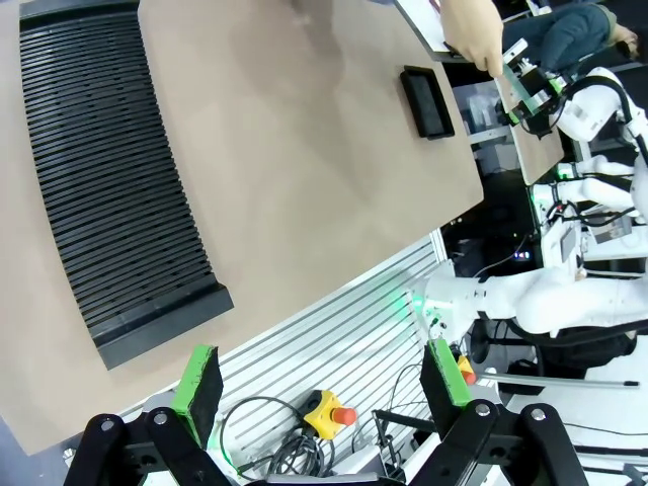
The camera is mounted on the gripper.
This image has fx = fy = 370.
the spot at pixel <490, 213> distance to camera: 194.8 centimetres
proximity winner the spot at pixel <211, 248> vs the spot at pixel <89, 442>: the spot at pixel <89, 442>
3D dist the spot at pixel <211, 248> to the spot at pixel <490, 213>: 184.3 centimetres
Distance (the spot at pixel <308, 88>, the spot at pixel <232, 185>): 24.9 centimetres
